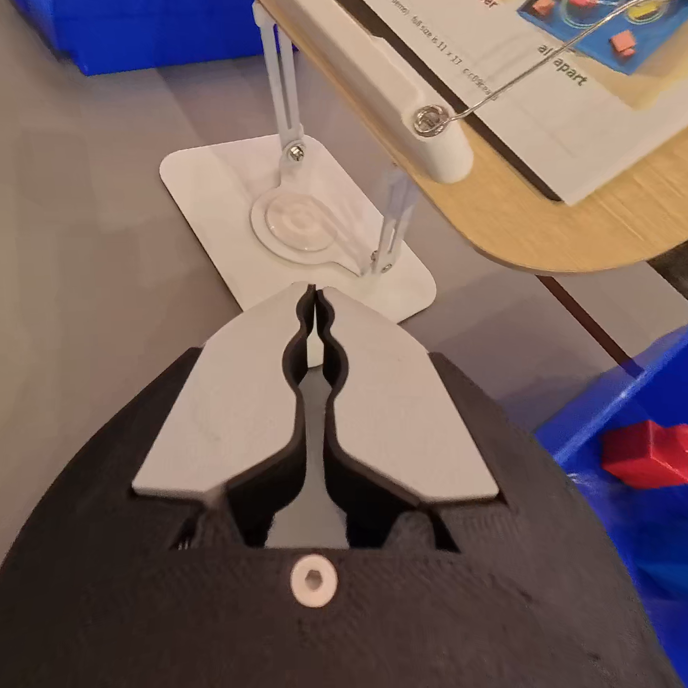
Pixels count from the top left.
Give me the range from the camera to the surface at (618, 256). 13.0 cm
What's the depth of the surface at (437, 42) in this frame? 14.7 cm
ok so the surface at (677, 465) and the surface at (452, 133), which one is further away from the camera in this shot The surface at (677, 465)
I'm trying to figure out if the surface at (343, 584) or the surface at (165, 427) is closer to the camera. Which? The surface at (343, 584)
Along the viewing direction, how far away is the surface at (313, 384)? 26.6 cm
How far is the surface at (677, 465) away from the surface at (437, 42)? 29.8 cm
